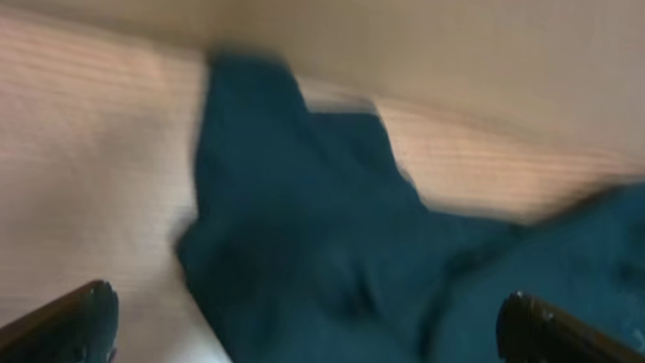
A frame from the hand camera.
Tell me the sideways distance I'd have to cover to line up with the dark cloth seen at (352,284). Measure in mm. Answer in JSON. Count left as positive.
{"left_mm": -29}
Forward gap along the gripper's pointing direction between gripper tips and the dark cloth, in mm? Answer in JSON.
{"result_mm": 142}
